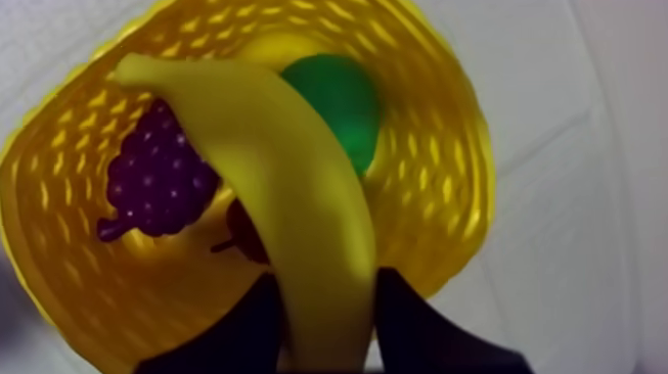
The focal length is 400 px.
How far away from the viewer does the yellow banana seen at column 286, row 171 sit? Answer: Relative to the camera, the yellow banana seen at column 286, row 171 sits at a depth of 0.102 meters.
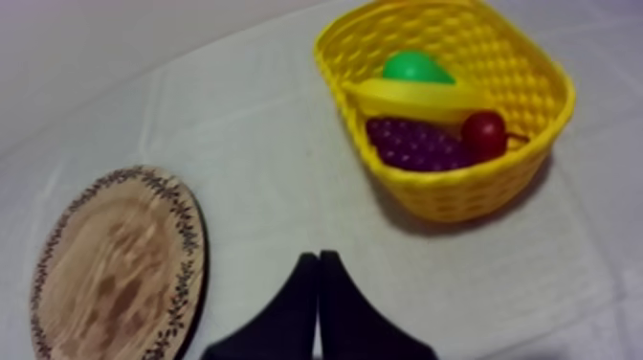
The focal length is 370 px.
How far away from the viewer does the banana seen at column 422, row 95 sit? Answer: Relative to the camera, the banana seen at column 422, row 95 sits at a depth of 0.321 meters.
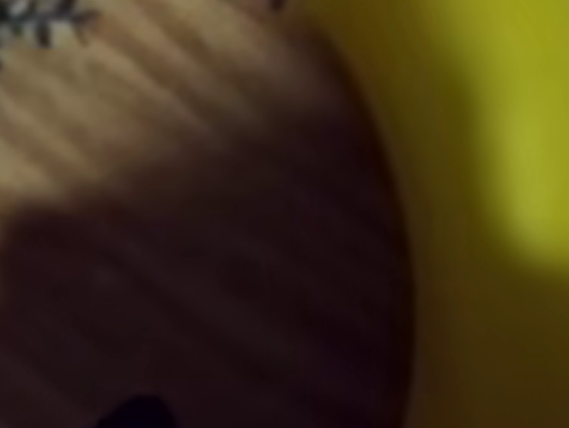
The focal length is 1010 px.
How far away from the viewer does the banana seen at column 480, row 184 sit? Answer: Relative to the camera, the banana seen at column 480, row 184 sits at a depth of 0.115 meters.
